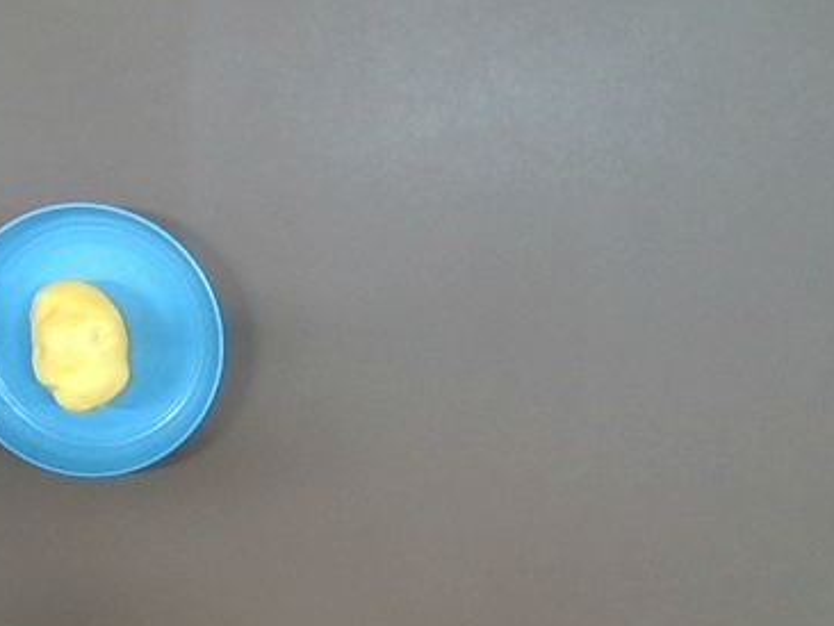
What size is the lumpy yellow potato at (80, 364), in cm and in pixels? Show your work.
Real size ≈ 9.1 cm
Edges: (76, 280), (83, 412)
Size in the image = √((83 − 76)² + (412 − 280)²) = 132 px
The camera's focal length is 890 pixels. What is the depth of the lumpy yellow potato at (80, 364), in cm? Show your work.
Depth = focal length × real size ÷ size in the image = 890 × 9.1 ÷ 132 = 61.4 cm
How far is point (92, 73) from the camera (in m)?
0.61
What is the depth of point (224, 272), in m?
0.63
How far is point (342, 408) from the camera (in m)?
0.65
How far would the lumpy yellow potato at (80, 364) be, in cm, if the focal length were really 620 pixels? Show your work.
Depth = focal length × real size ÷ size in the image = 620 × 9.1 ÷ 132 = 42.7 cm
